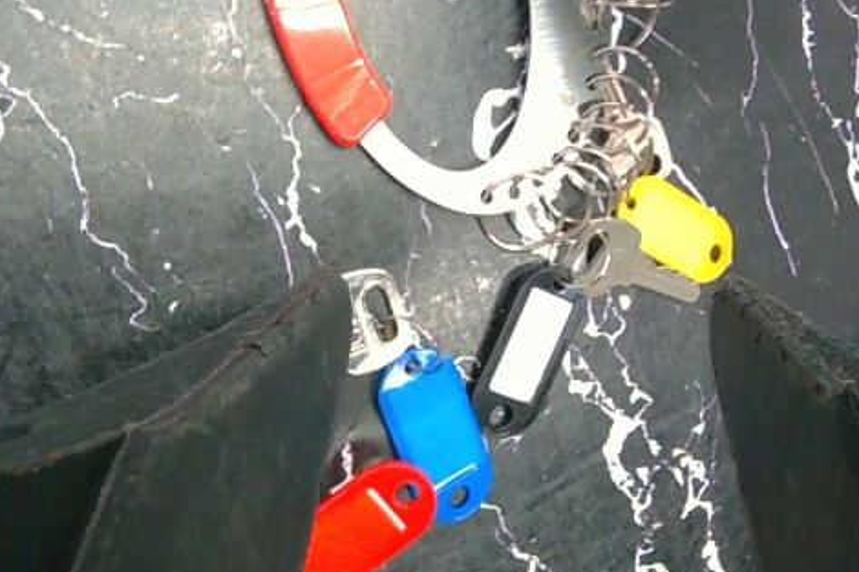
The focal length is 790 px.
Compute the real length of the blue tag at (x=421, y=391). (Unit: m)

0.047 m

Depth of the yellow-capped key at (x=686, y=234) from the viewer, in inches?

9.5 in

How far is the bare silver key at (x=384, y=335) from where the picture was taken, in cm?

19.9 cm

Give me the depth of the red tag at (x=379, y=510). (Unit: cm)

18.8 cm

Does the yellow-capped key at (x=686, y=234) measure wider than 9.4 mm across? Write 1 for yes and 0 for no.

1

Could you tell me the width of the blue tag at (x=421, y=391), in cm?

2.1 cm

